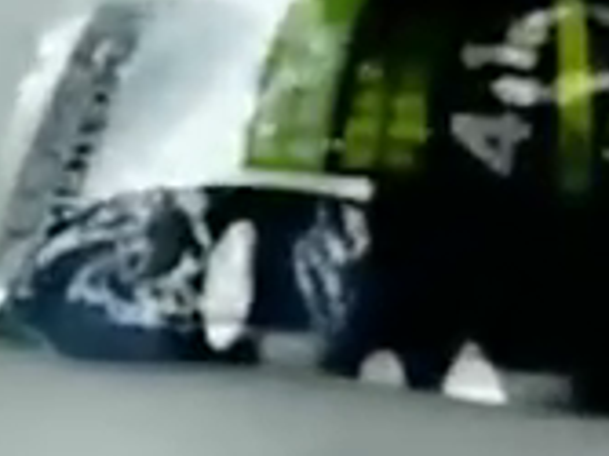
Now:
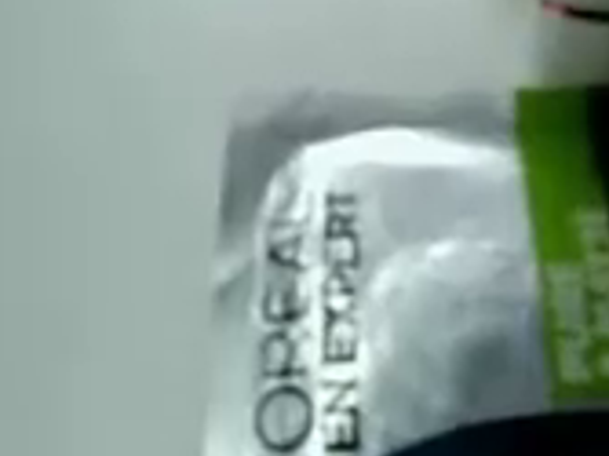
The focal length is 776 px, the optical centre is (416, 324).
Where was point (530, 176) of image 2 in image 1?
[289, 3]
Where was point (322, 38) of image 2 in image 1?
out of view
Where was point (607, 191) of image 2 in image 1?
[351, 15]
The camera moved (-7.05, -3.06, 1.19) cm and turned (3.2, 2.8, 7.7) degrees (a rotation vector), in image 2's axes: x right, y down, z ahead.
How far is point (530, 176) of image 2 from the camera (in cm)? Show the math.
Match in image 1: (289, 3)
Lens distortion: too large to triangulate
Estimated depth: about 16.0 cm
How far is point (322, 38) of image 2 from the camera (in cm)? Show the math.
Match in image 1: out of view, so can't triangulate
Estimated depth: about 18.2 cm
